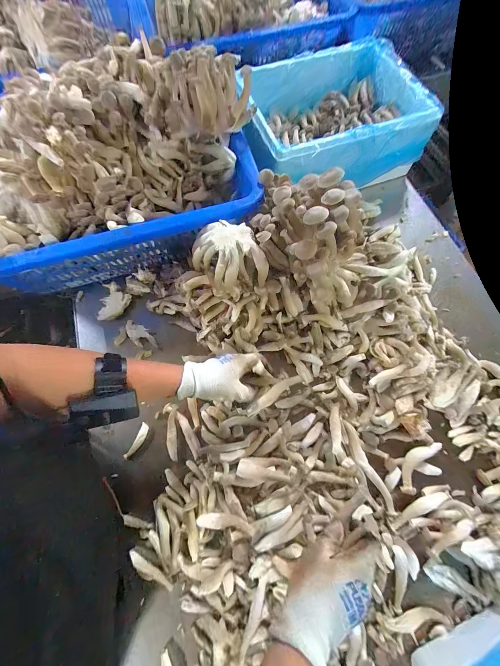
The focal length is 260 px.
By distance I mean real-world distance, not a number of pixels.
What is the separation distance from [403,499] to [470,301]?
45.3cm

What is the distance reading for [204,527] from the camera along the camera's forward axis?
398 millimetres

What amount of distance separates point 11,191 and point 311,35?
88.8cm

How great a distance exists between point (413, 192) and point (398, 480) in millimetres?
696

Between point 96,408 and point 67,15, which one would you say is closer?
point 96,408

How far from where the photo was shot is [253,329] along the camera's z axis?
479 millimetres

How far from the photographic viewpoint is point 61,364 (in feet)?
1.003

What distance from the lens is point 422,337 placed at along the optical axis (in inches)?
20.82

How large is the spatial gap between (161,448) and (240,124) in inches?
24.92

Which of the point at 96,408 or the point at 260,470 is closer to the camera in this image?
the point at 96,408

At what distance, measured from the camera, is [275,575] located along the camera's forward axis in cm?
38.3

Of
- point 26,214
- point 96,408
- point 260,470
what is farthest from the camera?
point 26,214

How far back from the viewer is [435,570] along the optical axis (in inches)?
15.52

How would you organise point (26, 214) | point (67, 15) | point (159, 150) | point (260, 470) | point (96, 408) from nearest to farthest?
1. point (96, 408)
2. point (260, 470)
3. point (26, 214)
4. point (159, 150)
5. point (67, 15)

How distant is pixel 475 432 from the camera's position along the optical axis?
0.465 metres

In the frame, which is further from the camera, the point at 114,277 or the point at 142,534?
the point at 114,277

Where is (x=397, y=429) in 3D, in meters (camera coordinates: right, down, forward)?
(0.267, 0.175, 0.469)

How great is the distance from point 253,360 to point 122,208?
381mm

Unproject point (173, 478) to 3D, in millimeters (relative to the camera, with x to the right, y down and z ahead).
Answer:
(-131, 249, 441)

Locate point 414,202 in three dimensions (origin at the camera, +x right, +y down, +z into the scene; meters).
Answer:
(0.427, -0.339, 0.671)

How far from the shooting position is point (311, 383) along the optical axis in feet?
1.684

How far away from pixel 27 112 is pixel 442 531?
92.6 cm

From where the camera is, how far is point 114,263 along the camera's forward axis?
0.532 meters
